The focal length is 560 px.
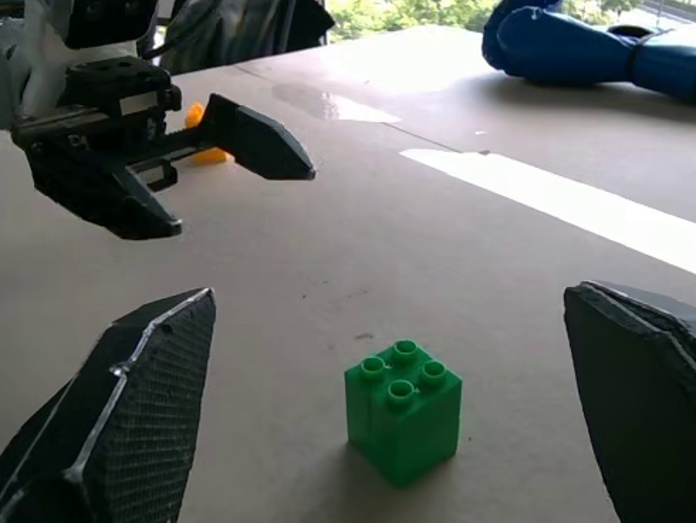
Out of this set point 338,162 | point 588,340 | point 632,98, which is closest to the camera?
point 588,340

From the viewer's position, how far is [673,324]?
75 mm

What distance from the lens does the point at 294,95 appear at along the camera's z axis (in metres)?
0.66

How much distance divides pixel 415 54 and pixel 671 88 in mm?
359

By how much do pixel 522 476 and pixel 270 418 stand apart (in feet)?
0.34

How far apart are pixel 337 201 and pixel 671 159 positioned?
0.896 ft

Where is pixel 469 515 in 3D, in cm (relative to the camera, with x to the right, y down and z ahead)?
(4.3, 9.0, 20.1)

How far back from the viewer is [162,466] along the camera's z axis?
77 millimetres

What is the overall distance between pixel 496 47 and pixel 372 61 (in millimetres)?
194

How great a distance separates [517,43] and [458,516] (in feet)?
1.92

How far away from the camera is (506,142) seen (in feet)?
1.63

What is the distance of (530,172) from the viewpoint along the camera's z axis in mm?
441

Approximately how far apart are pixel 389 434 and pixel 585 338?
121 mm

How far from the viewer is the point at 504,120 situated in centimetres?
55.0

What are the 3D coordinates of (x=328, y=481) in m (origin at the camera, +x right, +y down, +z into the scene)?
(-0.007, 0.084, 0.217)

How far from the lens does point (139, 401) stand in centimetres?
7.1

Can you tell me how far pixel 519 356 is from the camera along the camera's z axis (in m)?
0.27

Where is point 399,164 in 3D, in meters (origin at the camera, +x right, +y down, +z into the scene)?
(0.043, -0.082, 0.469)

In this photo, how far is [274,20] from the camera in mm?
1029

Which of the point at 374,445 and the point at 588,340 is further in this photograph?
the point at 374,445

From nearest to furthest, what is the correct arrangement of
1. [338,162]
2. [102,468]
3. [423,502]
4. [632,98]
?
[102,468] < [423,502] < [338,162] < [632,98]

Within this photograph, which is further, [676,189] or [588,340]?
[676,189]
